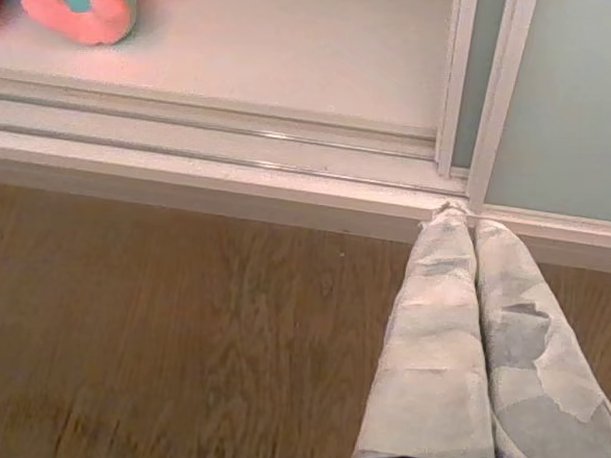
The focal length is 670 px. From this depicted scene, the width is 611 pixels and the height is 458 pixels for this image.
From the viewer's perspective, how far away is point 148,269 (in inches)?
32.37

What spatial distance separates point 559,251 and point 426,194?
17.6cm

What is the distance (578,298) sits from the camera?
755mm

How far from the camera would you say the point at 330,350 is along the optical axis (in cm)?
75.4

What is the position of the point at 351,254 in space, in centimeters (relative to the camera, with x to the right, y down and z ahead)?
(5.8, 3.1, 80.9)

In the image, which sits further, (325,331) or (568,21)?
(325,331)

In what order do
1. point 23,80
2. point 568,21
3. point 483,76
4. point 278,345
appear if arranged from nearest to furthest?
point 568,21
point 483,76
point 278,345
point 23,80

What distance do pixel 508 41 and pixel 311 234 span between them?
1.241 ft

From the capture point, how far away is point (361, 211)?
777mm

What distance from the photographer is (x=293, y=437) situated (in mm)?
711

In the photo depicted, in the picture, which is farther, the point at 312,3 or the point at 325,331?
the point at 312,3

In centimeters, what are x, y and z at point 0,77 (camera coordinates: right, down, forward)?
(-35.8, -17.9, 87.6)

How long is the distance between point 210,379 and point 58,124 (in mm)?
349

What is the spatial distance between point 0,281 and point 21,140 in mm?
165

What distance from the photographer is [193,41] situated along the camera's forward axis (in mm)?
871

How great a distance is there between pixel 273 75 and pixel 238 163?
0.124 meters

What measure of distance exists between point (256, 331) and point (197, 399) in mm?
97

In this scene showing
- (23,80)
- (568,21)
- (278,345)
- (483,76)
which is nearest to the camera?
(568,21)

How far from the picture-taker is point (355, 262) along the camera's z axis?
802 mm

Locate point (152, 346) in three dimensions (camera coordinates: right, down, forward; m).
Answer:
(-0.167, 0.132, 0.776)

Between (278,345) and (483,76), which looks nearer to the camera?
(483,76)

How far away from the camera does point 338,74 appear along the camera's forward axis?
831mm

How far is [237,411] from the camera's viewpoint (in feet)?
2.397
